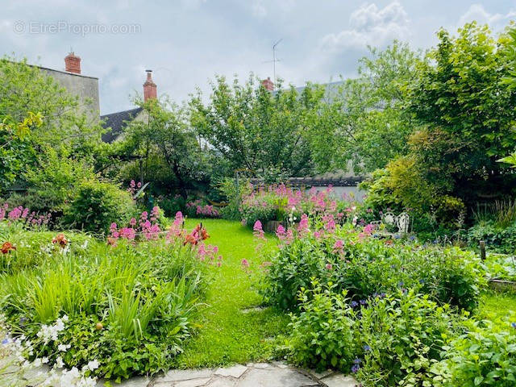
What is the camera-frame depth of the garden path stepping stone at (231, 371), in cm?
279.9
